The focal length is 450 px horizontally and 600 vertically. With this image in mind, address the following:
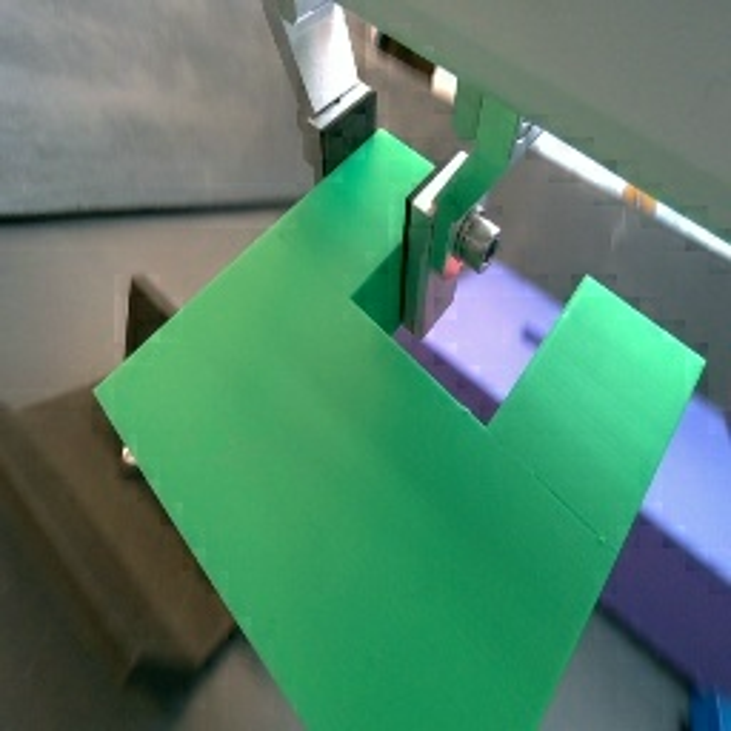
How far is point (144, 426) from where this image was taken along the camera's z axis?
9.9 centimetres

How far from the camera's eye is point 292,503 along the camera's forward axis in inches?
3.55

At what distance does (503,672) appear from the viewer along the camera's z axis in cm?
7.7

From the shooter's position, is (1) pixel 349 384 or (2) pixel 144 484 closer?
(1) pixel 349 384

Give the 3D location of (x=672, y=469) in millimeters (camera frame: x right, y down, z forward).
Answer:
(199, 50, 278)

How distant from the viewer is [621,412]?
0.096 metres

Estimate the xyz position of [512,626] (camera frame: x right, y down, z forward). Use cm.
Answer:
(2.8, 3.5, 7.9)

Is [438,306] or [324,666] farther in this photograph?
[438,306]

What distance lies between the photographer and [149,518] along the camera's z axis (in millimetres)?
181

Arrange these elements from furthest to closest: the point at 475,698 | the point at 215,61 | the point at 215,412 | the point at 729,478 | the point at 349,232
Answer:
1. the point at 215,61
2. the point at 729,478
3. the point at 349,232
4. the point at 215,412
5. the point at 475,698

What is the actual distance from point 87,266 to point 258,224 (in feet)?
0.629

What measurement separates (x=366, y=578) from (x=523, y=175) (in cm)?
52.0

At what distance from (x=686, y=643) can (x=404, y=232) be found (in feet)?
0.776

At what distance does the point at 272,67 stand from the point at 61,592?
1.752 ft

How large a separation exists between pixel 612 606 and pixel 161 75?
473 mm

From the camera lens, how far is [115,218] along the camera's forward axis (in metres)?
0.357

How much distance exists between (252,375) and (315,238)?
0.114ft

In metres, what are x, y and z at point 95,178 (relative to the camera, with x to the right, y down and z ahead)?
(-0.203, -0.109, 0.342)

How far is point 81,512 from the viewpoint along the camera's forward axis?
168 millimetres

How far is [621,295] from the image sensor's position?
1.593ft

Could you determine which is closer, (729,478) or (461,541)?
(461,541)

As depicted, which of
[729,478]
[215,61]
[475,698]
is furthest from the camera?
[215,61]

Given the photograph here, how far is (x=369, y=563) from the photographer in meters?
0.085
